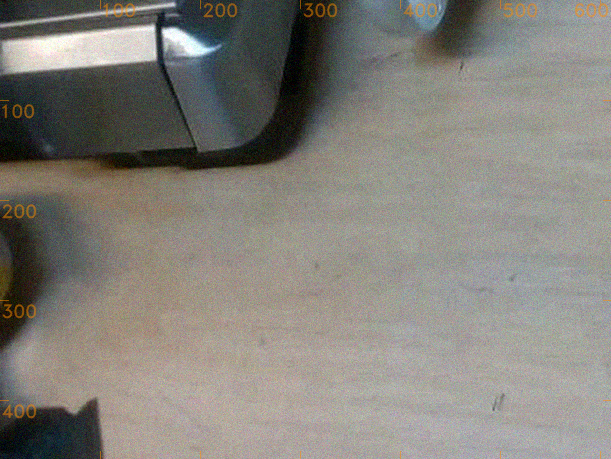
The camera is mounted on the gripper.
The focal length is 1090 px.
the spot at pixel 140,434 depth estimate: 32.6 cm.
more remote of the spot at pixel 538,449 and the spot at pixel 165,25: The spot at pixel 165,25.
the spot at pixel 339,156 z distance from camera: 35.3 cm.
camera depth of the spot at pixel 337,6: 38.6 cm.
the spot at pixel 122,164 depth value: 38.4 cm.
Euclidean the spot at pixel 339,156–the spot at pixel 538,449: 11.8 cm.
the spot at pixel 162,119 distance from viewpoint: 34.6 cm.
